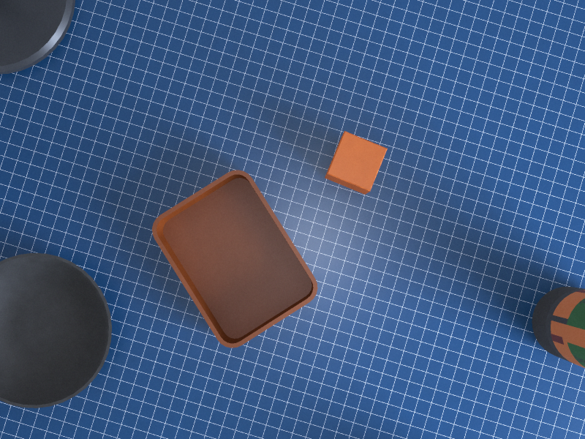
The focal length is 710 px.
Query: So how far away from us is the tray @ 235,258 in this picture?
Result: 74.8 cm.
Query: What's the depth of the block @ 355,163 in this frame?
Result: 70.9 cm.
Query: Please tell me the depth of the bowl @ 49,330 as seen from the camera.
Result: 74.2 cm.
Query: How much distance separates the camera from the surface at 16,170?
Result: 75.2 cm.
Query: From where this photo was taken, how far away is the surface at 499,43?
Result: 76.2 cm.
Query: What distance separates the surface at 5,56 from the camera?
Result: 73.9 cm.
Query: camera to the surface at 282,304 distance pls
Result: 74.7 cm.
